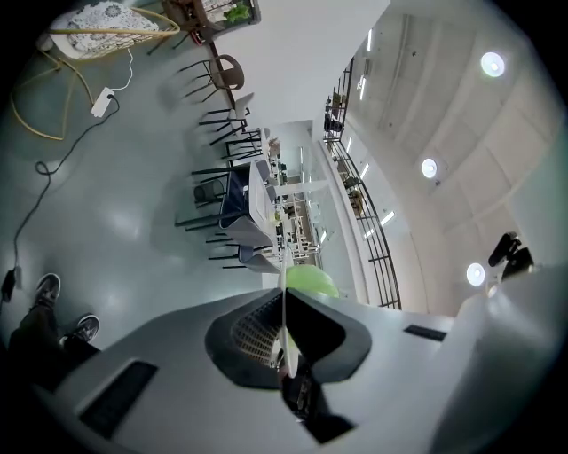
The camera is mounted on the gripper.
Operator: Depth estimate for the spot at pixel [327, 173], please.
Robot: The range from the camera to the spot at pixel [327, 173] is 14.3 ft.
Operator: The spot at pixel [359, 281] — depth?
Robot: The distance between the lens and the spot at pixel [359, 281] is 9.6 ft.
Operator: For the log: distance between the spot at pixel [359, 281] and the spot at pixel [335, 191]?
Robot: The segment joining the spot at pixel [359, 281] and the spot at pixel [335, 191] has a length of 8.8 ft.
Operator: Need depth of the spot at pixel [335, 191] from the camera.
Robot: The camera sees the spot at pixel [335, 191] at a depth of 13.2 ft.
Operator: the depth at the spot at pixel [230, 140]?
Robot: The range from the camera to the spot at pixel [230, 140] is 7.8 ft.
Operator: Calculate the distance from the spot at pixel [385, 250] to the spot at pixel [274, 192].
Robot: The straight-line distance between the spot at pixel [385, 250] and the spot at pixel [274, 192] is 11.6 ft.
Operator: What distance separates the spot at pixel [274, 192] from the camera?
Robot: The distance between the lens and the spot at pixel [274, 192] is 6.6 ft.
